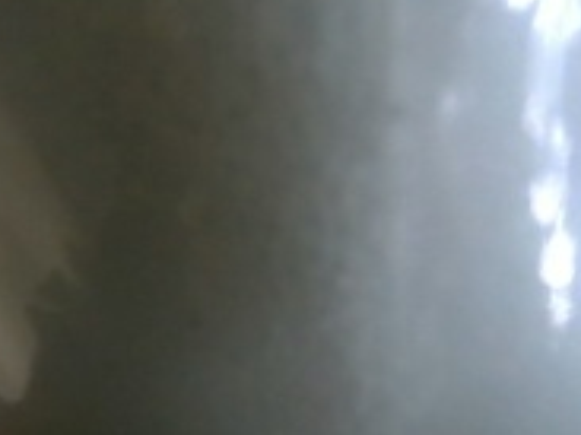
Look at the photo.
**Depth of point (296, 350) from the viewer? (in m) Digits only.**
0.055

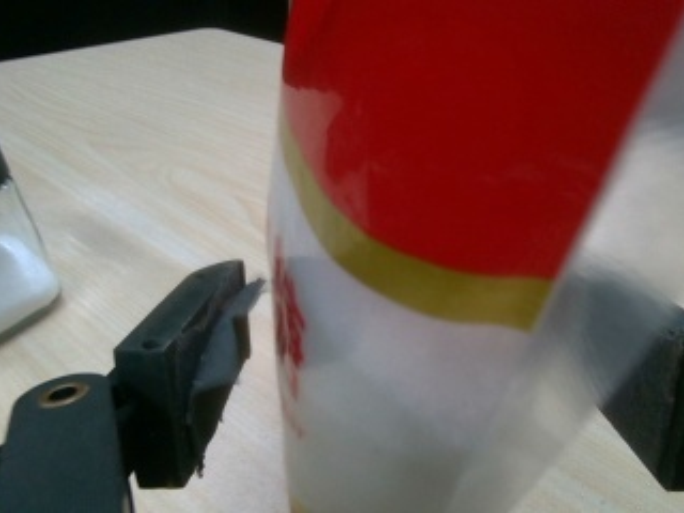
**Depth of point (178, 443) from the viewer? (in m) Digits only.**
0.068

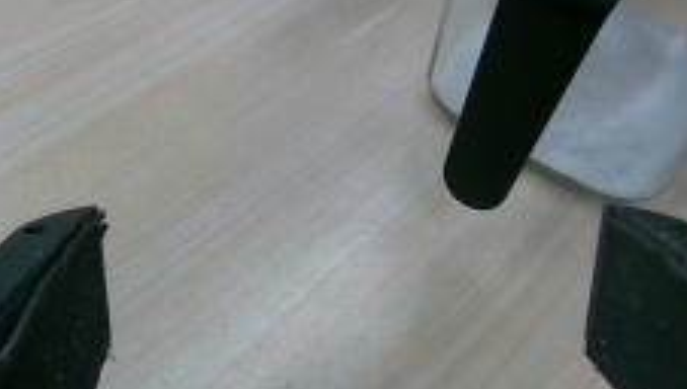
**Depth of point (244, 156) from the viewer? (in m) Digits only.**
0.179

